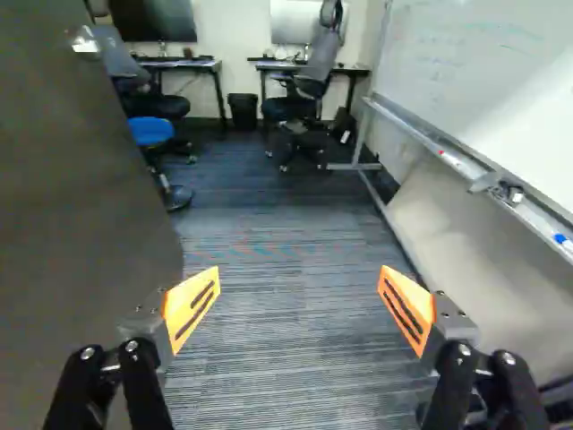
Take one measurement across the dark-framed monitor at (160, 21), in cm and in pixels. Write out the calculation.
True size ≈ 79.2 cm
Edge pixels: (114, 21), (193, 21)
Size in the image = 193 - 114 = 79 px
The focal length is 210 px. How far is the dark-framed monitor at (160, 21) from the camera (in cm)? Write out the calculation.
Depth = focal length * true size / size in the image = 210 * 79.2 / 79 = 210.5 cm
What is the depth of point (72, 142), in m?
0.49
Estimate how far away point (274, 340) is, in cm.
93.1
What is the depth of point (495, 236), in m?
0.83
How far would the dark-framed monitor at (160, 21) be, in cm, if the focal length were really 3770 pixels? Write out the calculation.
Depth = focal length * true size / size in the image = 3770 * 79.2 / 79 = 3779.5 cm
